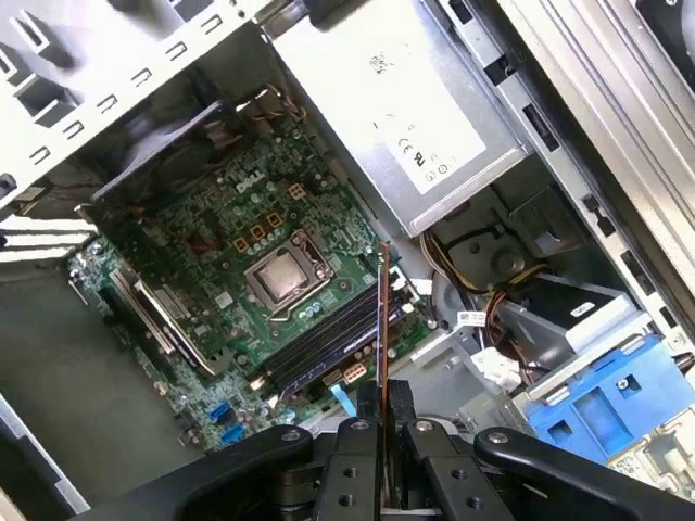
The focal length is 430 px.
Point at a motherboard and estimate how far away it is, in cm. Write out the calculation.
Position in the image: (235, 279)
Opposite edges: (125, 345), (374, 234)
Size in the image = sqrt((374 - 125)^2 + (345 - 234)^2) = 273 px
Real size: about 24.7 cm
Depth = focal length * real size / size in the image = 430 * 24.7 / 273 = 38.9 cm
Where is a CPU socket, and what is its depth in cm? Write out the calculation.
Position in the image: (293, 271)
Opposite edges: (257, 297), (319, 251)
Size in the image = sqrt((319 - 257)^2 + (297 - 251)^2) = 77 px
Real size: about 6.8 cm
Depth = focal length * real size / size in the image = 430 * 6.8 / 77 = 38.0 cm
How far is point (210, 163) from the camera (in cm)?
30.7
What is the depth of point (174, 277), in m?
0.353
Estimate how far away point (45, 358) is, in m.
0.309
